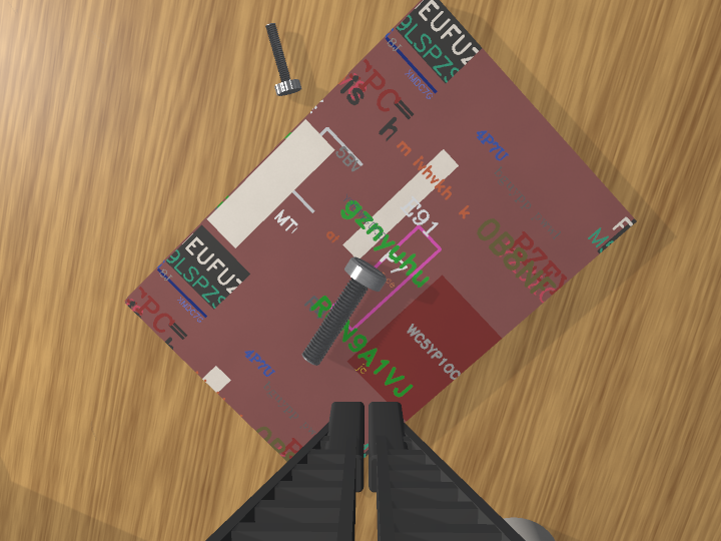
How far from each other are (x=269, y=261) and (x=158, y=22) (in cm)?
12.4

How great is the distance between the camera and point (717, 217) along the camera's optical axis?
0.271 m

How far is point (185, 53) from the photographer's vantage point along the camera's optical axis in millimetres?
269

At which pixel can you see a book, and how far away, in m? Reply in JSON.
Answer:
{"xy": [401, 203], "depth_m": 0.262}

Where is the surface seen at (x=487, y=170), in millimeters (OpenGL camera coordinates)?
(57, 45, -257)

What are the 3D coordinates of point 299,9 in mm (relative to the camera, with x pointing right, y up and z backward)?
(-28, 121, -264)

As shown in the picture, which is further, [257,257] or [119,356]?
[119,356]

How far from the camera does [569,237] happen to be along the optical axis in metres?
0.261

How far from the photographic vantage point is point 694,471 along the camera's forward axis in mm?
293

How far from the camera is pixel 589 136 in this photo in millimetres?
267

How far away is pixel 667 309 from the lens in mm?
279

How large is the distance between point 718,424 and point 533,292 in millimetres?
123

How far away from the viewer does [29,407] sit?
0.998ft

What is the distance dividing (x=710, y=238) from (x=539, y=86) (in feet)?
0.361

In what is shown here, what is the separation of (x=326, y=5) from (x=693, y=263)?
0.213 metres

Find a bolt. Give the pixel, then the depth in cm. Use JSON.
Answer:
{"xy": [343, 308], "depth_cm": 25.7}

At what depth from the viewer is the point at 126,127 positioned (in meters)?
0.277

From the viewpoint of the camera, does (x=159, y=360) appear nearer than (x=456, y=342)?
No
